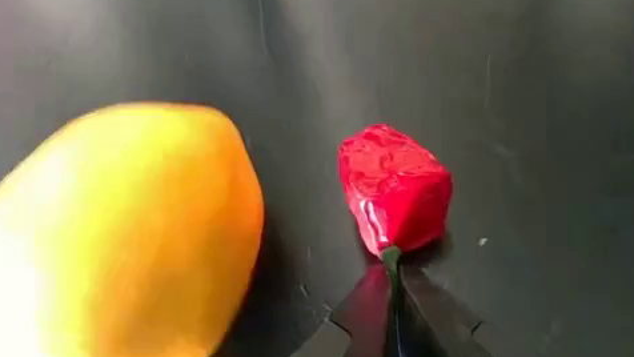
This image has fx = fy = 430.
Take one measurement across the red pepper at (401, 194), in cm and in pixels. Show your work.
True size ≈ 3.7 cm
Edges: (373, 126), (422, 245)
Apparent size = √((422 − 373)² + (245 − 126)²) = 129 px
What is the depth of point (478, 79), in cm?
14.8
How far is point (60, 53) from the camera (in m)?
0.191
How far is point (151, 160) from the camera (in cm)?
9.0
